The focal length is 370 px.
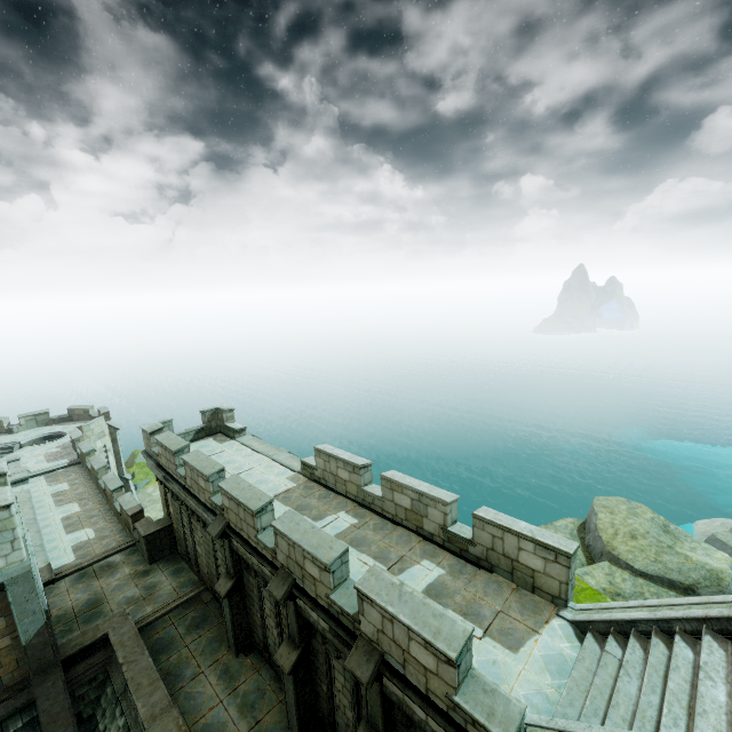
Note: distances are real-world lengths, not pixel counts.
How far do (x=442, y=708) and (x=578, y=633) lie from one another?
3.28 meters

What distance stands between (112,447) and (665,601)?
3966 centimetres

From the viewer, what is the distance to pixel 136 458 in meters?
46.0

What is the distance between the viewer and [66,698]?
36.3 feet

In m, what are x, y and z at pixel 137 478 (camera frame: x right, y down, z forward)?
(-26.55, 13.11, 42.59)

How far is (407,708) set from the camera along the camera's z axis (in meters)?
6.75

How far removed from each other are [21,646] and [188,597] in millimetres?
4851

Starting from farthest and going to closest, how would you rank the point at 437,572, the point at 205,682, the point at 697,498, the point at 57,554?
1. the point at 697,498
2. the point at 57,554
3. the point at 205,682
4. the point at 437,572

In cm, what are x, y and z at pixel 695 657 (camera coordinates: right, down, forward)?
(517, 456, 573)

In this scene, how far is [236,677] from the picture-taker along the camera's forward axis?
450 inches

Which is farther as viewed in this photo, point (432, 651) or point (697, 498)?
point (697, 498)

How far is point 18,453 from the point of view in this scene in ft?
95.4

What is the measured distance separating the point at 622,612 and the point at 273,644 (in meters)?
9.57

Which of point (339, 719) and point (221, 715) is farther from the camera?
point (221, 715)

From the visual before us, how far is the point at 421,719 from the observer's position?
6559mm

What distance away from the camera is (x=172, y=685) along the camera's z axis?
11281 mm

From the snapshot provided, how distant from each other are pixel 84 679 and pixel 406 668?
1210 centimetres

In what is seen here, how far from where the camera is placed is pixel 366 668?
22.6 feet

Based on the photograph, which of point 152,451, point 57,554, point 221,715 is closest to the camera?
point 221,715

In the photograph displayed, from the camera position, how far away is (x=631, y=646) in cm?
639

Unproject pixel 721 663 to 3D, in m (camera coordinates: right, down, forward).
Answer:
(5.22, 4.38, 5.38)

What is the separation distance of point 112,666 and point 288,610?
795 cm

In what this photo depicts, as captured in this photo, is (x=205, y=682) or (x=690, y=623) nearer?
(x=690, y=623)
